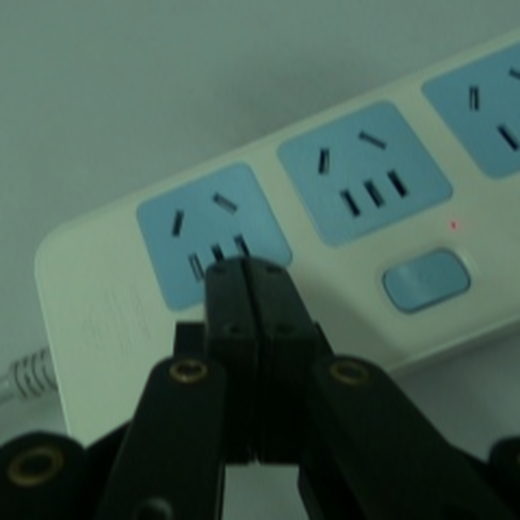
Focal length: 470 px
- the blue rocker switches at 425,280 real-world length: 1.8 cm
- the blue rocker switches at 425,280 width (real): 1.1 cm
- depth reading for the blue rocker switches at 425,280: 10.8 cm
